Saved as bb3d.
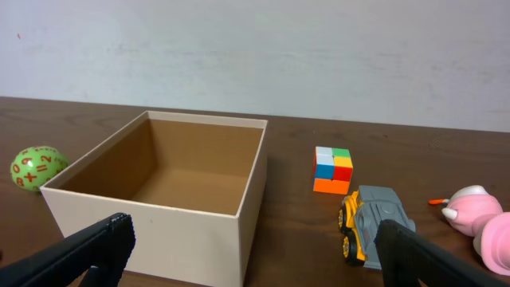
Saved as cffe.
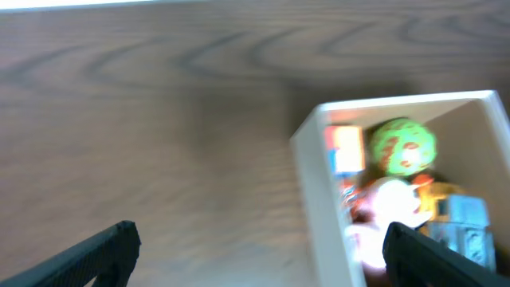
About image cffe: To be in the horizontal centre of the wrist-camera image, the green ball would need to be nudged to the left.
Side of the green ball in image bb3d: left.
